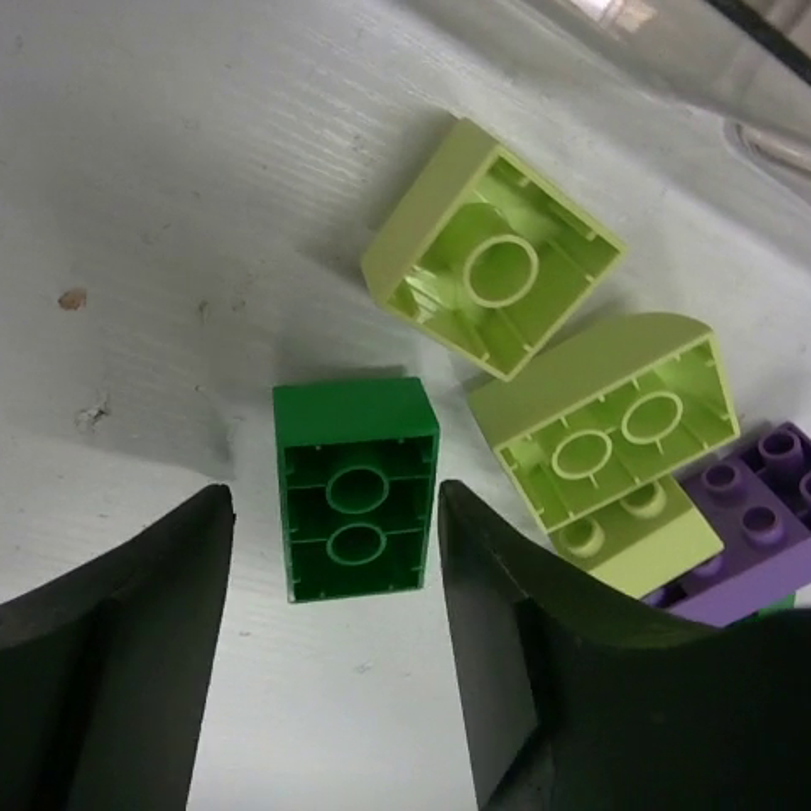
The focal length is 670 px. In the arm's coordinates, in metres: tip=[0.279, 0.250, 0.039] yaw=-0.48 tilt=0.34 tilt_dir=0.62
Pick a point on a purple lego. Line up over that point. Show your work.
Purple lego: pixel (791, 516)
Where the gripper would land: (334, 496)
Gap right in the image: about 0.109 m
Gap up in the image: about -0.012 m
Image right, in the arm's axes = (cos(yaw), sin(yaw)) = (cos(-0.48), sin(-0.48)) = (0.887, -0.462)
Image up, in the arm's axes = (-sin(yaw), cos(yaw)) = (0.462, 0.887)
Move = gap right * image right + gap up * image up = 0.109 * (0.887, -0.462) + (-0.012) * (0.462, 0.887) = (0.091, -0.061) m
Goal = tip + move = (0.279, 0.250) + (0.091, -0.061) = (0.370, 0.189) m
Length of the move = sqrt(0.091^2 + (-0.061)^2) = 0.110 m
Lined up to begin with (within 0.02 m)? 0.110 >= 0.02, so no
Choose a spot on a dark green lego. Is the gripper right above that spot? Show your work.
Dark green lego: pixel (357, 440)
Where the gripper would land: (334, 496)
Gap right in the image: about 0.004 m
Gap up in the image: about 0.022 m
Image right, in the arm's axes = (cos(yaw), sin(yaw)) = (cos(-0.48), sin(-0.48)) = (0.887, -0.462)
Image up, in the arm's axes = (-sin(yaw), cos(yaw)) = (0.462, 0.887)
Move = gap right * image right + gap up * image up = 0.004 * (0.887, -0.462) + 0.022 * (0.462, 0.887) = (0.014, 0.018) m
Goal = tip + move = (0.279, 0.250) + (0.014, 0.018) = (0.293, 0.268) m
Length of the move = sqrt(0.014^2 + 0.018^2) = 0.023 m
Lined up (within 0.02 m)? 0.023 >= 0.02, so no
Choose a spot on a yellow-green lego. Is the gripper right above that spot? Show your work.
Yellow-green lego: pixel (484, 257)
Where the gripper would land: (334, 496)
Gap right in the image: about 0.028 m
Gap up in the image: about 0.055 m
Image right, in the arm's axes = (cos(yaw), sin(yaw)) = (cos(-0.48), sin(-0.48)) = (0.887, -0.462)
Image up, in the arm's axes = (-sin(yaw), cos(yaw)) = (0.462, 0.887)
Move = gap right * image right + gap up * image up = 0.028 * (0.887, -0.462) + 0.055 * (0.462, 0.887) = (0.050, 0.036) m
Goal = tip + move = (0.279, 0.250) + (0.050, 0.036) = (0.329, 0.286) m
Length of the move = sqrt(0.050^2 + 0.036^2) = 0.062 m
Lined up (within 0.02 m)? 0.062 >= 0.02, so no
